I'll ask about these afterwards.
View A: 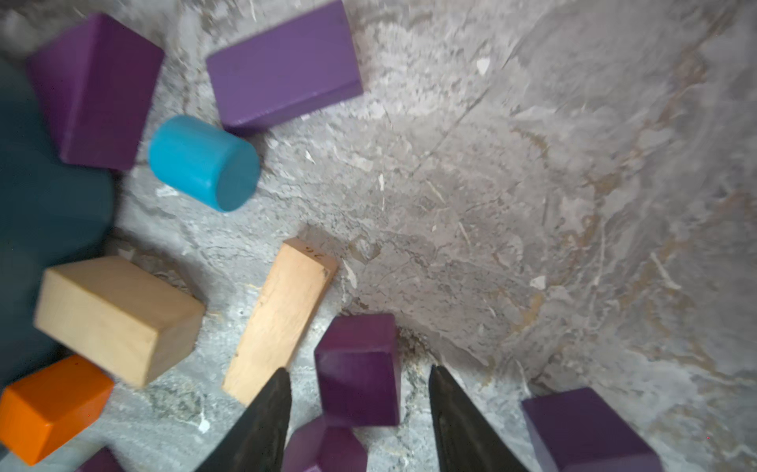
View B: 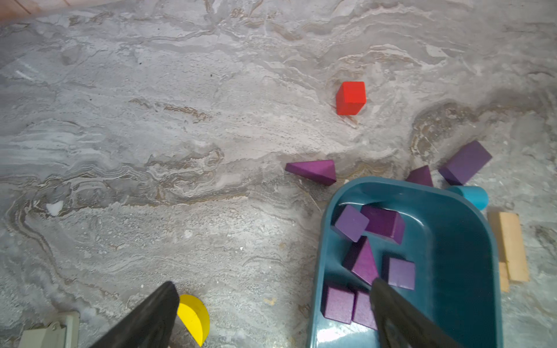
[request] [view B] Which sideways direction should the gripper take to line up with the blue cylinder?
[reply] Right
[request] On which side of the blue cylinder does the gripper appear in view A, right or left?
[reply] Right
